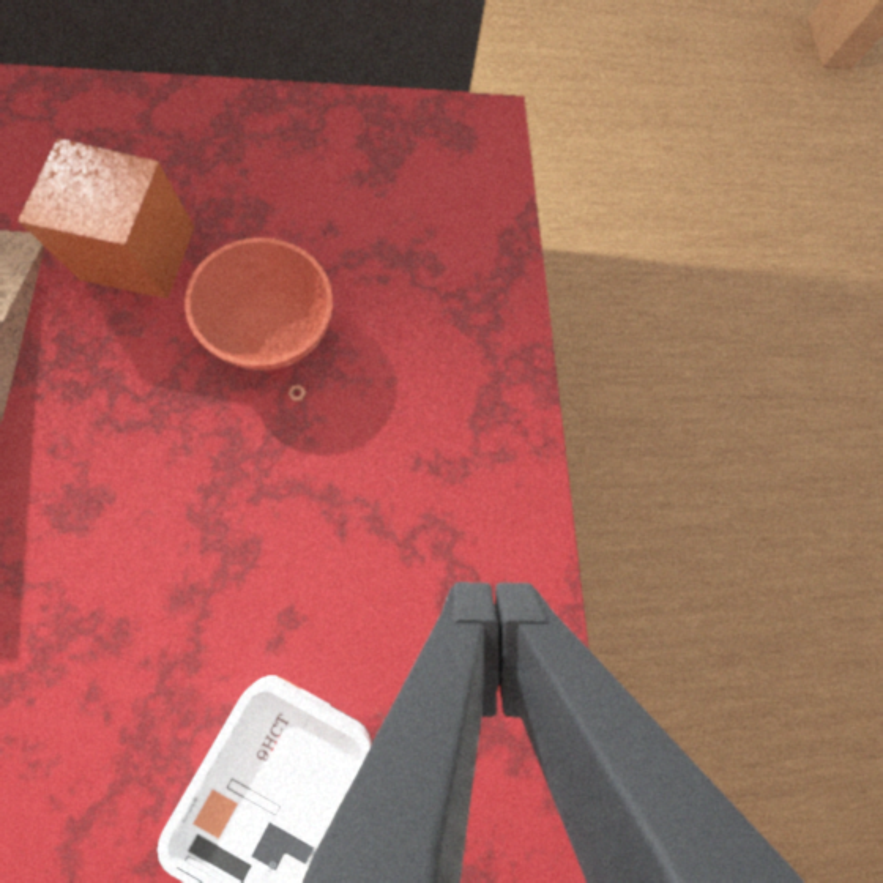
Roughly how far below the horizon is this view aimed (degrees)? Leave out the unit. 74
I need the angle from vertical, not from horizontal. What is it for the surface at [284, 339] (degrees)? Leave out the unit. 89
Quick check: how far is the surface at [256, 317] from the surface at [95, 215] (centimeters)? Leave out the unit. 10.5
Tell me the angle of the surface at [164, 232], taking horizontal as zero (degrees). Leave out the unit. 90
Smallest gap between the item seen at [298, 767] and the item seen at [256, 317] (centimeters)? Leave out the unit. 18.7
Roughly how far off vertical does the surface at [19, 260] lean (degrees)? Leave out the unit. 77
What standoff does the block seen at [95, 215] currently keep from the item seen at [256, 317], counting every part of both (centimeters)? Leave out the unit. 2.9
